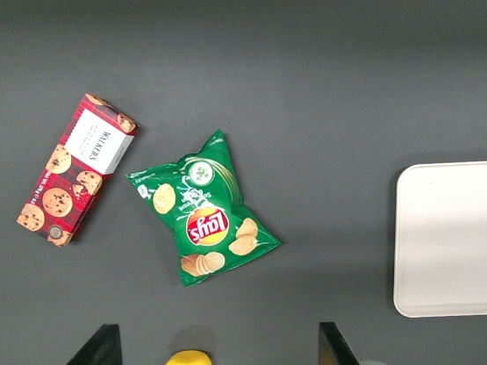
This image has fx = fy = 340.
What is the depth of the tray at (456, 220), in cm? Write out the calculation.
Actual size ≈ 25.6 cm
Edge pixels: (456, 163), (456, 315)
Size in the image = 315 − 163 = 152 px
Distance from the camera = focal length × actual size ÷ size in the image = 340 × 25.6 ÷ 152 = 57.3 cm
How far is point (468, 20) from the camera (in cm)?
49.5
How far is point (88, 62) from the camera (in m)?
0.504
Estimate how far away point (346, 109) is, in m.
0.517
